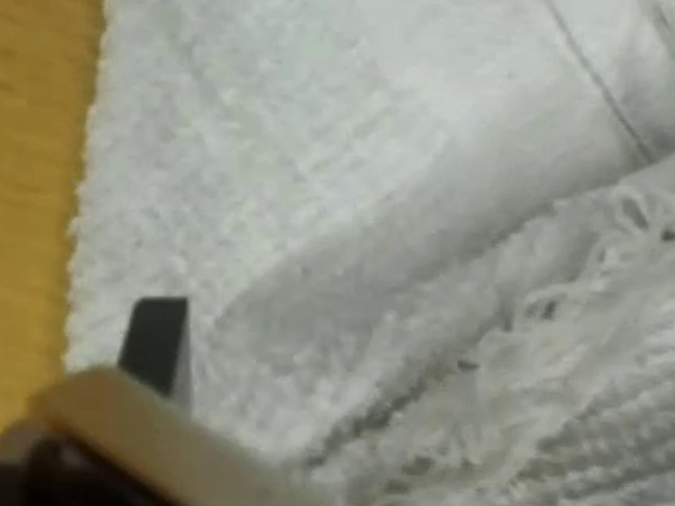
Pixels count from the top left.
- camera depth of pixel x=26, y=194: 21 centimeters.
- camera range to pixel x=14, y=290: 21 centimeters.
- pixel x=519, y=429 observed depth: 21 centimeters.
- distance between pixel x=14, y=290 and pixel x=431, y=420: 8 centimeters.
- distance pixel x=26, y=194 to pixel x=453, y=453: 9 centimeters.
- depth at pixel x=560, y=260: 21 centimeters.
